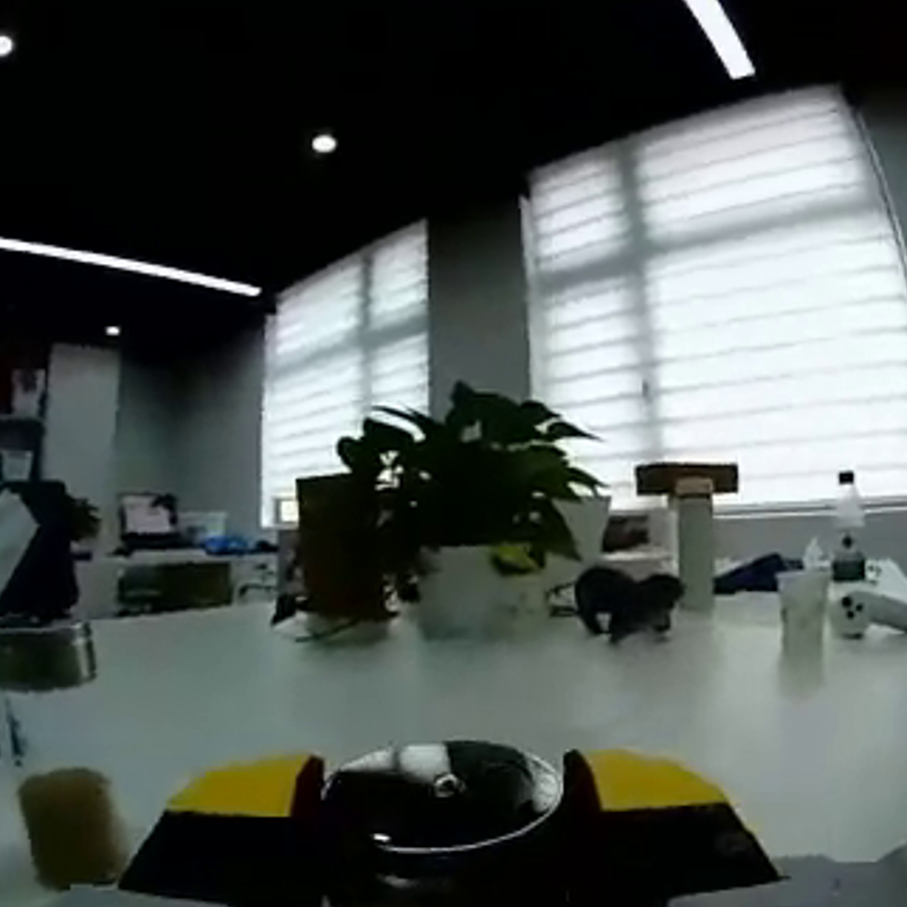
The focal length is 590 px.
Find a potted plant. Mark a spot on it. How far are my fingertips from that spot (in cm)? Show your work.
Where the fingertips would meet: at (437, 722), depth: about 12.4 cm
Potted plant: at (471, 485), depth: about 84.0 cm
Ahead = object depth - fingertip depth = 84.0 - 12.4 = 71.6 cm
Right of the fingertips: about 3.4 cm
Down from the fingertips: about -6.2 cm
Total distance = sqrt(ahead^2 + right^2 + down^2) = sqrt(71.6^2 + 3.4^2 + (-6.2)^2) = 71.9 cm
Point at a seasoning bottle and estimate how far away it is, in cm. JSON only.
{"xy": [32, 657], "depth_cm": 19.0}
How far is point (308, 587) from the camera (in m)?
1.031
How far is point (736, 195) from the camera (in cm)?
203.0
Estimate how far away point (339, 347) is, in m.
3.732
